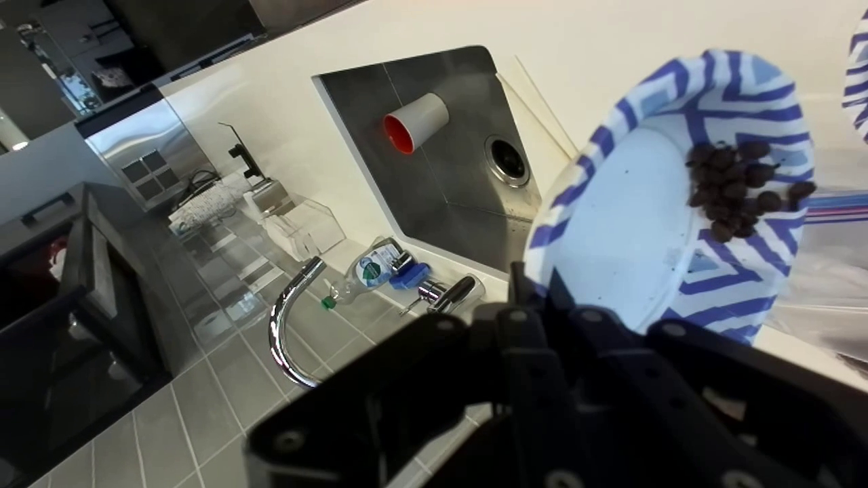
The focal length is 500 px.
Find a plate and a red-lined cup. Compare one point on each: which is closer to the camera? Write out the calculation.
Plate: pixel (619, 236), depth ≈ 18.6 cm
Red-lined cup: pixel (420, 117), depth ≈ 98.4 cm
Compare the depths: 18.6 < 98.4
Answer: plate
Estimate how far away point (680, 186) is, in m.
0.186
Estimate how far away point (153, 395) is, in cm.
122.5
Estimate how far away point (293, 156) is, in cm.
143.4
